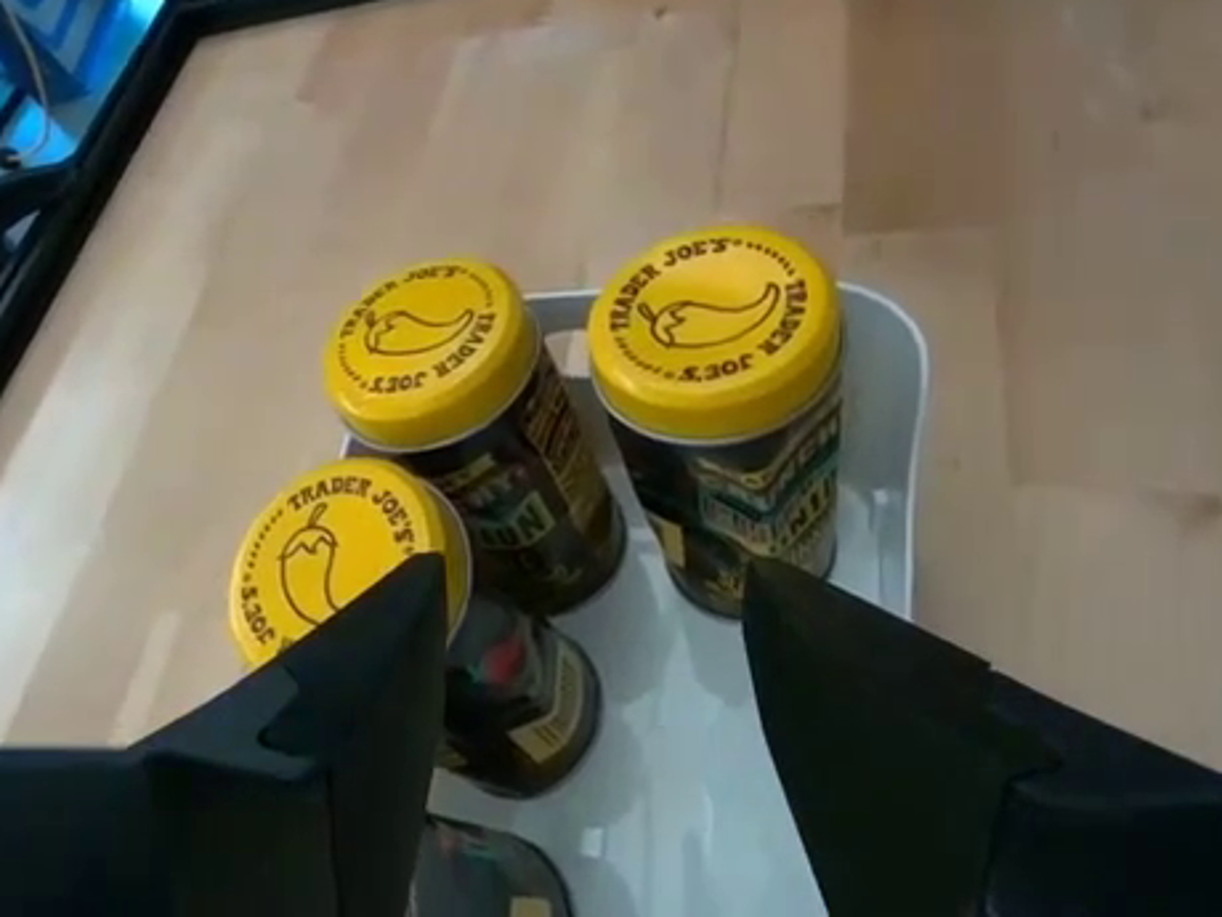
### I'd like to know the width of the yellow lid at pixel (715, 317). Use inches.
Roughly 2 inches.

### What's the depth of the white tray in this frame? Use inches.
It's about 9 inches away.

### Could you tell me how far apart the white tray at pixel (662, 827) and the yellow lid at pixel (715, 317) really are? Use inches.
5 inches or so.

